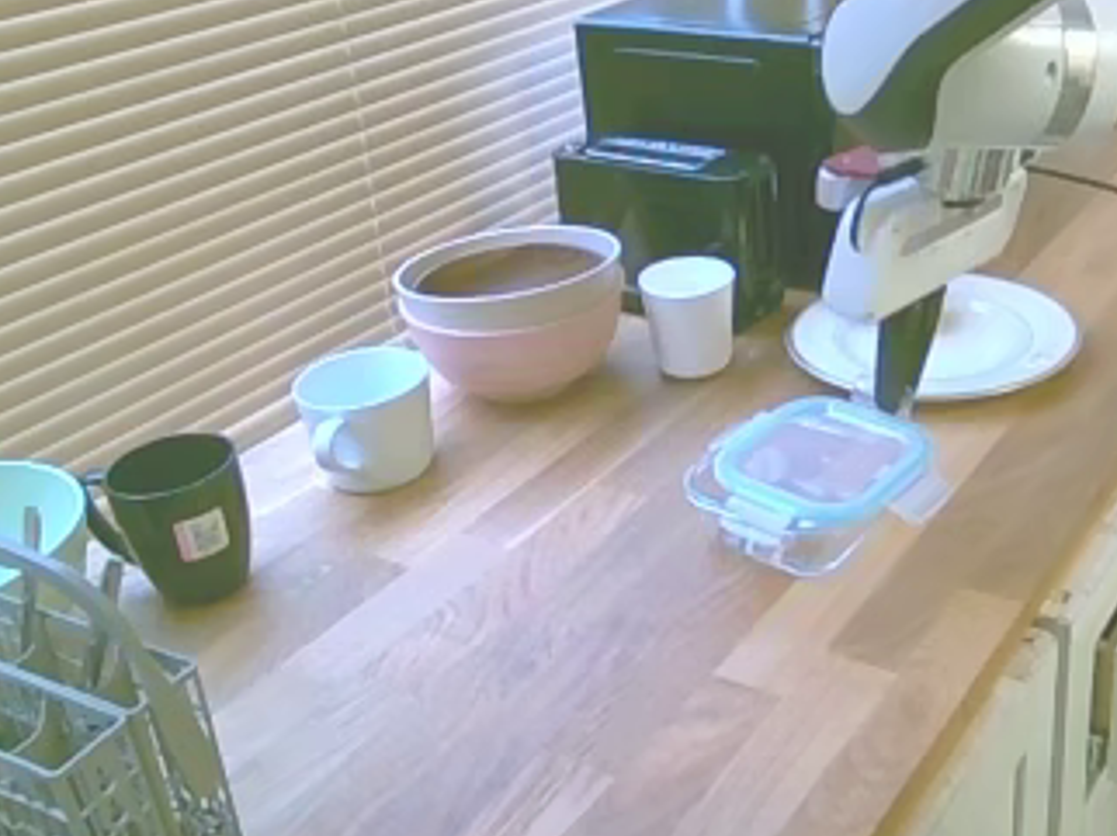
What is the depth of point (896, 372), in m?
0.95
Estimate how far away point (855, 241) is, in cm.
82.5
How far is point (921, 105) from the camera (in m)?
0.70
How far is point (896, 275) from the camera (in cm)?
85.4
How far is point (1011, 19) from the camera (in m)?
0.63
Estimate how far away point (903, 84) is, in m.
0.69
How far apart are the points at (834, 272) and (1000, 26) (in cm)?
23.8
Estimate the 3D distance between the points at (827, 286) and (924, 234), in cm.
7.4
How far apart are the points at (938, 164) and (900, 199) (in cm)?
3.3
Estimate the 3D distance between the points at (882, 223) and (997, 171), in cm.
8.9
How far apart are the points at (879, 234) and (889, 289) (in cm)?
4.6
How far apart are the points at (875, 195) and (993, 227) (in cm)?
15.5
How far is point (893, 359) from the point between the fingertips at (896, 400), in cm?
4.1
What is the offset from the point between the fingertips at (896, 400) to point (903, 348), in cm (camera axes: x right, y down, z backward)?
0.1, -3.6, 3.9
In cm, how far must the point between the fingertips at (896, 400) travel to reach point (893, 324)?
6.9
